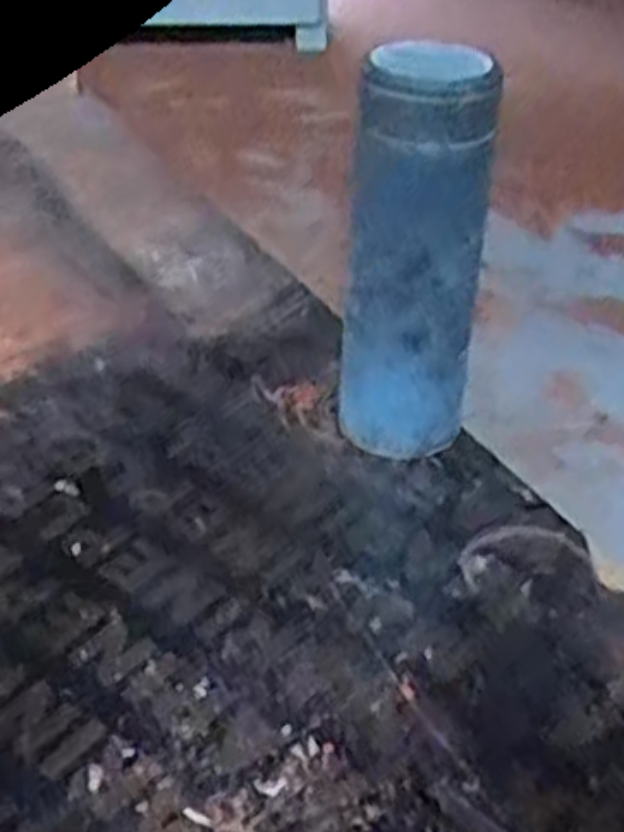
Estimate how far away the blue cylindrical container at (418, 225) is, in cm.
57.1
